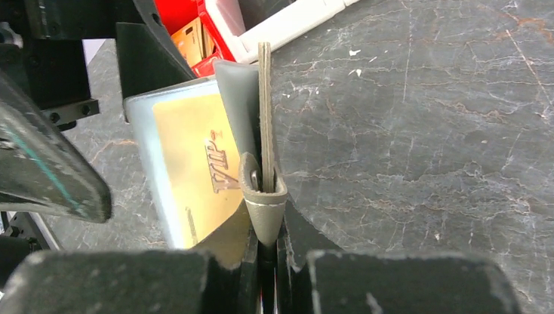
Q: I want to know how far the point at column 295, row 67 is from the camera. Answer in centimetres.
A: 34.3 cm.
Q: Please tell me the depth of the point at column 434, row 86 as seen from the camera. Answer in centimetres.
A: 26.4 cm.
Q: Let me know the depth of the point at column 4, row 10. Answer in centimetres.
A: 14.7 cm.
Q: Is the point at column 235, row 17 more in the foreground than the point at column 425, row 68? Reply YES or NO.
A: NO.
